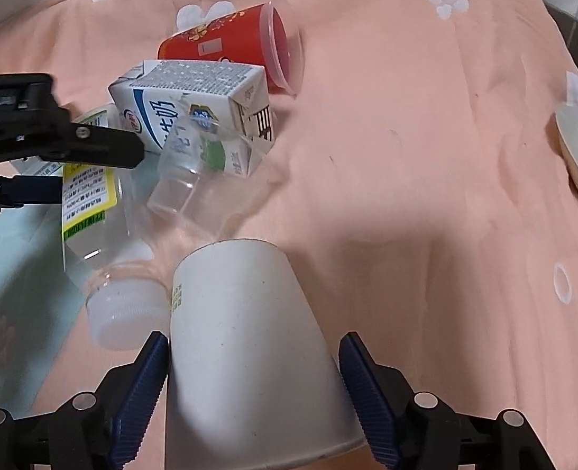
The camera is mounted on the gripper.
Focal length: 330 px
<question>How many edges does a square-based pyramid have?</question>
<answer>Eight edges</answer>
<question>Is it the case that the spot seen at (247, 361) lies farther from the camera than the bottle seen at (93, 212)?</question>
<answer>Nope.</answer>
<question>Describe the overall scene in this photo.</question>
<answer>Several small containers and packages lie on a pinkish cloth with pale spots. They include a clear cup, a white and blue box, a red cylindrical item and a bottle with a yellow-green band on its label. Dark gripper parts show at the left and bottom edges.</answer>
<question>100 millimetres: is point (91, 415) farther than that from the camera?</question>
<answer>Nope.</answer>
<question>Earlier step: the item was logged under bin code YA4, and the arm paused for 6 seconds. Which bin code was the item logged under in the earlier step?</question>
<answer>YA4</answer>
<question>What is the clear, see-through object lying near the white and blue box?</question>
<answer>A clear plastic cup</answer>
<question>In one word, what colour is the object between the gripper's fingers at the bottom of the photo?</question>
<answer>White</answer>
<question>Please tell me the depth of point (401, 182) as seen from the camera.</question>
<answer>202 millimetres.</answer>
